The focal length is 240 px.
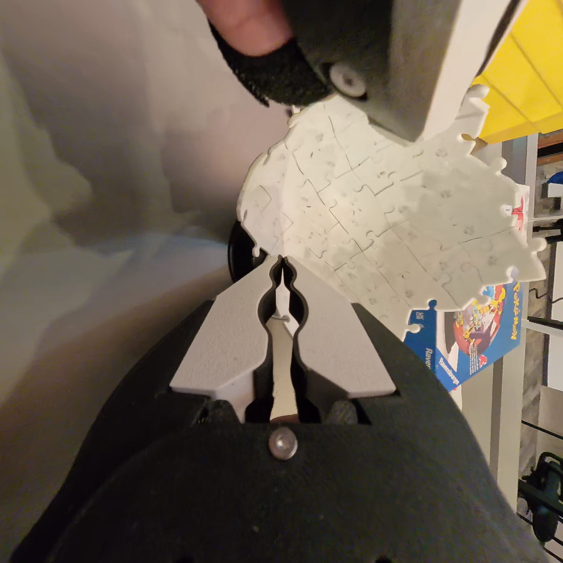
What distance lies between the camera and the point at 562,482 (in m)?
1.868

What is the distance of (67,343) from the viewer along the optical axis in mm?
108

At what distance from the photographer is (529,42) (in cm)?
16.1

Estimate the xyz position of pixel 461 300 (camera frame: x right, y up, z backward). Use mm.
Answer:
(97, -10, -127)

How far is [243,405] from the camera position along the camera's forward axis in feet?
0.240

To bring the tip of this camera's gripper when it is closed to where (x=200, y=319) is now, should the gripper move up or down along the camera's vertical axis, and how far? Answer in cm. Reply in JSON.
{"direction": "down", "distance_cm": 2.9}

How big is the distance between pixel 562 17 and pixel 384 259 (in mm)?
177

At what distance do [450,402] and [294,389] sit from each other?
129 mm

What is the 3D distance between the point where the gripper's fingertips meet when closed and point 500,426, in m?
0.599

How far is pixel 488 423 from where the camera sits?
1.365 ft

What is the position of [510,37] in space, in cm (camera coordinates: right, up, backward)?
(15.3, 16.3, -15.8)

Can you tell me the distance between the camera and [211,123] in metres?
0.135

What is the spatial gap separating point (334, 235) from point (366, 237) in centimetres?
2.0

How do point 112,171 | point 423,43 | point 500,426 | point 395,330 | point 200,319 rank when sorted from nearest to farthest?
point 423,43
point 200,319
point 112,171
point 395,330
point 500,426

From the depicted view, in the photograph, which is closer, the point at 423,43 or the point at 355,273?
the point at 423,43

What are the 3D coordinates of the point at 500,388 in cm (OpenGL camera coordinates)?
(40.4, -19.9, -43.7)

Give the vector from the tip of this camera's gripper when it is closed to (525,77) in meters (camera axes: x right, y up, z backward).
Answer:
(0.201, 0.153, -0.042)

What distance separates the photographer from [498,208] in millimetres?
107

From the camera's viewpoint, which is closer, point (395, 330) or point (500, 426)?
point (395, 330)

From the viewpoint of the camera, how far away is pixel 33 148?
0.321ft

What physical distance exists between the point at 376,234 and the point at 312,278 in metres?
0.063

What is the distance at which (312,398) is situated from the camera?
7.6 cm

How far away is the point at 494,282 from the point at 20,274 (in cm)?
21.3

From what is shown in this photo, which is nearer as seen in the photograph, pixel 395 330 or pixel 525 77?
pixel 395 330

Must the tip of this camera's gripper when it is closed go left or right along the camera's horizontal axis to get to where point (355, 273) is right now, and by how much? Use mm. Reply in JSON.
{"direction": "right", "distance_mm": 49}

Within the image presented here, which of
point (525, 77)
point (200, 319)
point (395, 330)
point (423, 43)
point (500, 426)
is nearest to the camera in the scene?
point (423, 43)

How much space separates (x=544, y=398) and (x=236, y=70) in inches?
221.47
